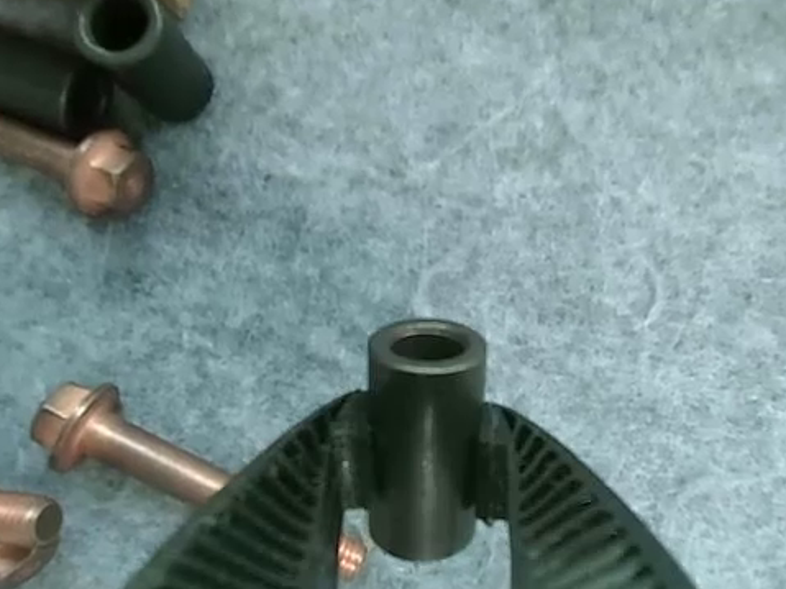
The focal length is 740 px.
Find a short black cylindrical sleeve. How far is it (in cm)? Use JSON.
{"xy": [427, 443], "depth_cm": 11.1}
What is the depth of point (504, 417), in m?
0.122
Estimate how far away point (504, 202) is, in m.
0.173
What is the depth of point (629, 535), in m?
0.092
